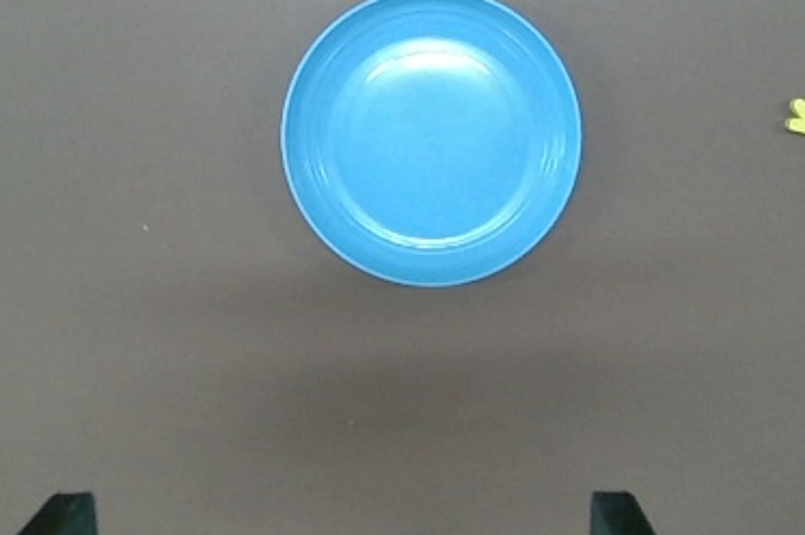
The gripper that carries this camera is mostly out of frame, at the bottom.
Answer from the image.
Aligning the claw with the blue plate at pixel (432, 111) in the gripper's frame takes 32 mm to the right and 83 mm up.
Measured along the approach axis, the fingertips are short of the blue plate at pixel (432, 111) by 411 mm.
